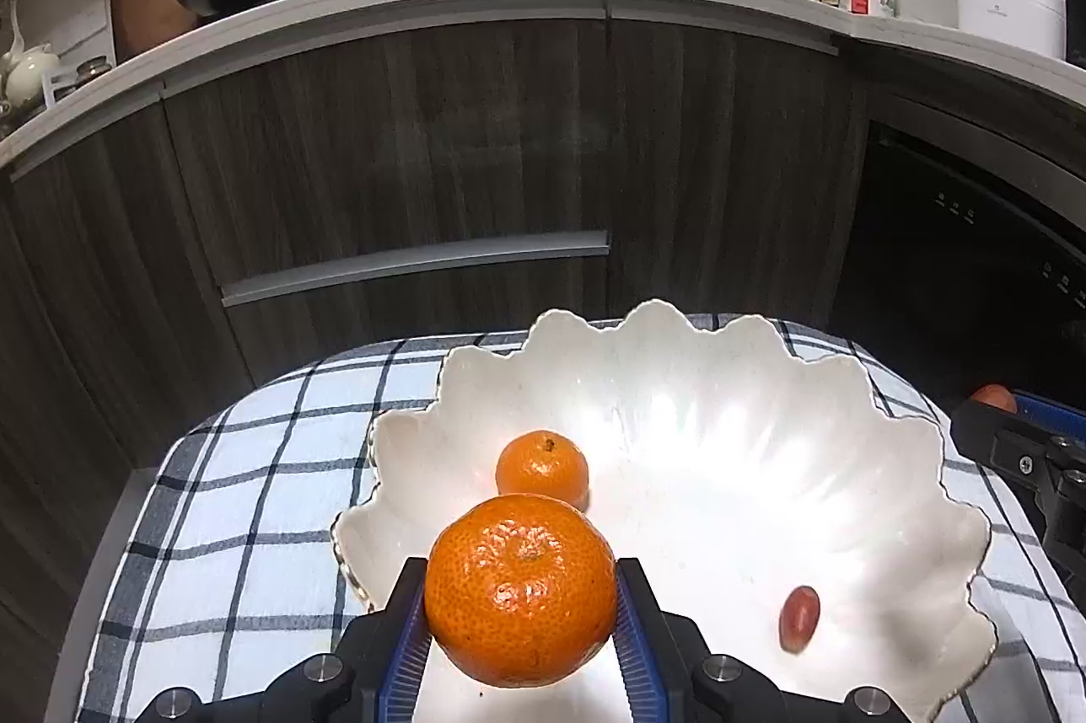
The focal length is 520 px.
If this photo were printed mirror-reversed across a two-page spread, which page would the white scalloped bowl at <744, 468> be on, right or left?
Answer:
Left
If the checked cloth at <229, 586> is the target, which direction of camera turn would correct the aim, left or right?
Answer:
Left
Which side, right or left, should the arm veer to avoid clipping the checked cloth at <229, 586>?
Answer:
Right
